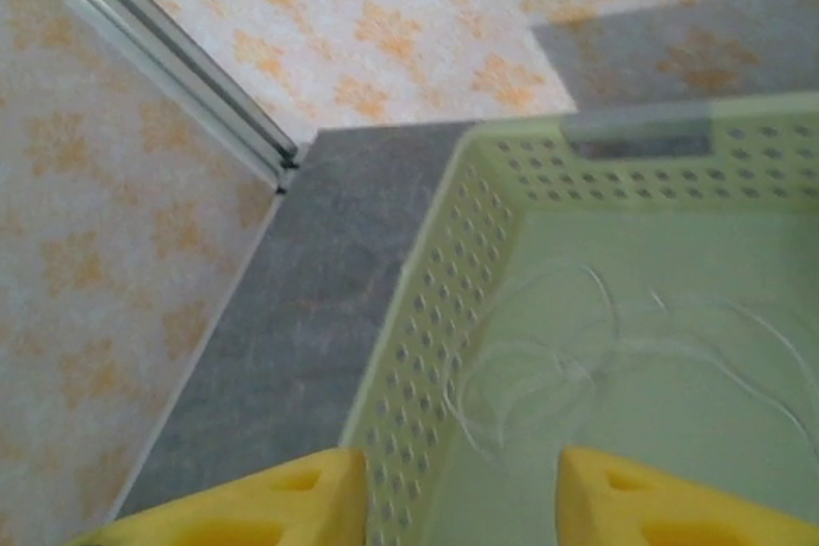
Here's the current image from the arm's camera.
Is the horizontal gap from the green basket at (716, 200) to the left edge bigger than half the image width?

Yes.

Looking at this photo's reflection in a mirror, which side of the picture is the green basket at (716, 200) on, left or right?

Left.

